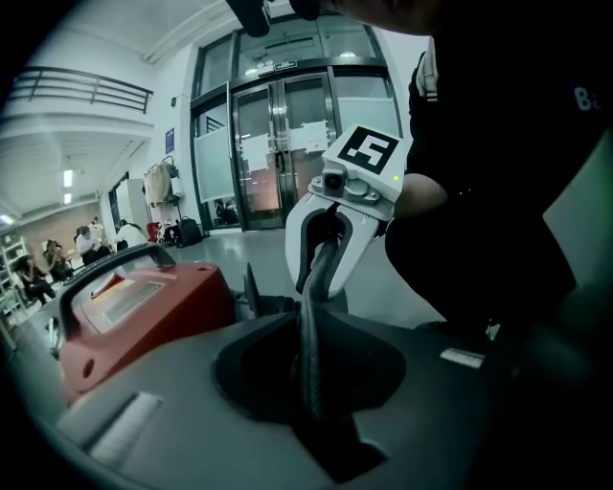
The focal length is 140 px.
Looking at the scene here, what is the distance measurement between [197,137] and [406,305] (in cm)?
346.9

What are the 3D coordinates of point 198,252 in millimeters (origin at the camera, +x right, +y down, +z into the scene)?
(-1296, 115, 1505)

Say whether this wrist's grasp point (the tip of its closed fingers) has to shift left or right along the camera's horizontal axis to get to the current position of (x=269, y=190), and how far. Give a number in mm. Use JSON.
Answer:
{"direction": "left", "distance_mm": 546}

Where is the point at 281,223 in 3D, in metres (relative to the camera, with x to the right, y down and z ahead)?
(-0.385, -0.284, 2.118)

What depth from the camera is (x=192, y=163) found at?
6.273 feet

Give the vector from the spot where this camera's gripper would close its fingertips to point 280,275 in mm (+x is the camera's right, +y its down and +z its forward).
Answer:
(-191, 168, 853)

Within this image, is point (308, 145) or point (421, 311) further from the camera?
point (308, 145)

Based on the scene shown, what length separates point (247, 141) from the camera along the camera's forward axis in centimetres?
176.9

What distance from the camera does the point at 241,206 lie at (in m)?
2.090

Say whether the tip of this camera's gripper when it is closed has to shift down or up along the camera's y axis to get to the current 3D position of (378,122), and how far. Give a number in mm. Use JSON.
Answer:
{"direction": "up", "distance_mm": 1664}

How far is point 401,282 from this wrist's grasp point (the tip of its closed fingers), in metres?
0.920

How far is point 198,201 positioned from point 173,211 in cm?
46.2

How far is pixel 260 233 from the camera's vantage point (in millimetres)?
1989

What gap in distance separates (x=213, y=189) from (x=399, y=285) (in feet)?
9.052

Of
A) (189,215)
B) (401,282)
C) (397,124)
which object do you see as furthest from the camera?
(189,215)

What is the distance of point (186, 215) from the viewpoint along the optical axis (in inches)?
76.48

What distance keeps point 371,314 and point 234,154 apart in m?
2.459

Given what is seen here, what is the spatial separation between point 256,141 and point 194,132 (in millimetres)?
1337

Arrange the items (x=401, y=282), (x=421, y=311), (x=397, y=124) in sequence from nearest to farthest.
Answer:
(x=421, y=311) → (x=401, y=282) → (x=397, y=124)

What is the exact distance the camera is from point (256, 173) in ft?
6.302

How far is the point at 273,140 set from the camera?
1728mm

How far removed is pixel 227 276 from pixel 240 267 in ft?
0.467

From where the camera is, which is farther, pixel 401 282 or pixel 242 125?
pixel 242 125

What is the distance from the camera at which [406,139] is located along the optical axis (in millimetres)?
1430

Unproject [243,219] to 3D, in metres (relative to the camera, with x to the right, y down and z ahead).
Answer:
(-0.984, -0.358, 2.140)

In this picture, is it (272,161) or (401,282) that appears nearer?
(401,282)

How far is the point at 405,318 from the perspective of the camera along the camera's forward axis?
0.570 metres
